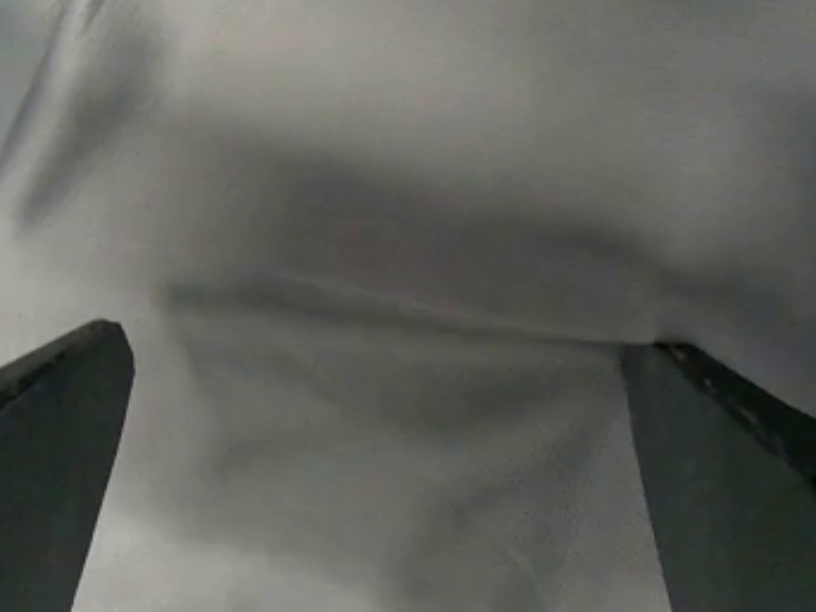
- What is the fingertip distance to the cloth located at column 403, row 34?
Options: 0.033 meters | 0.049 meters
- 0.049 meters
